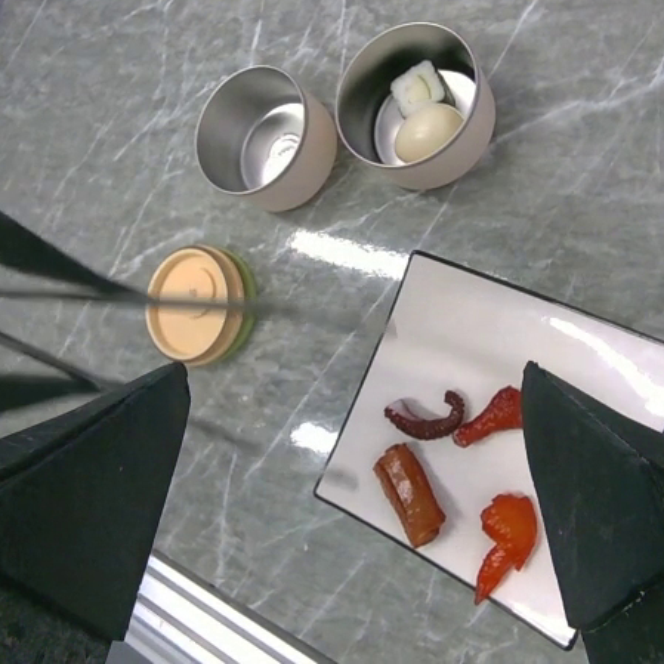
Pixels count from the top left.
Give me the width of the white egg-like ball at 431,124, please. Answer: 5 cm.
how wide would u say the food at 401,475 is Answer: 3 cm.
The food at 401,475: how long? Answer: 7 cm.
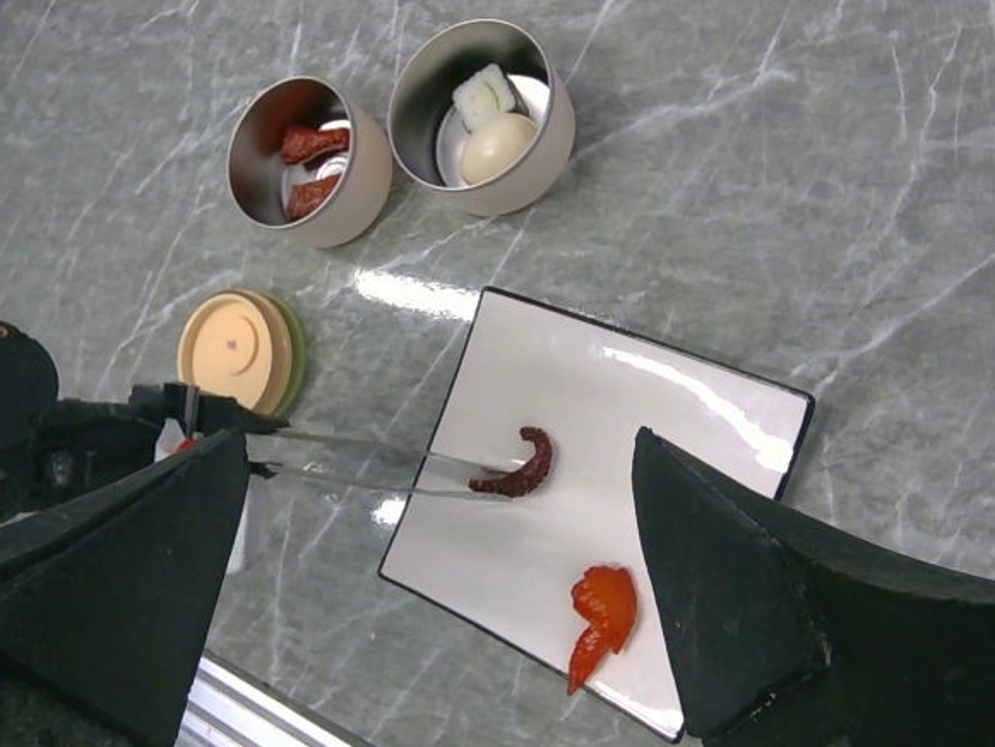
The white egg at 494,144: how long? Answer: 6 cm.
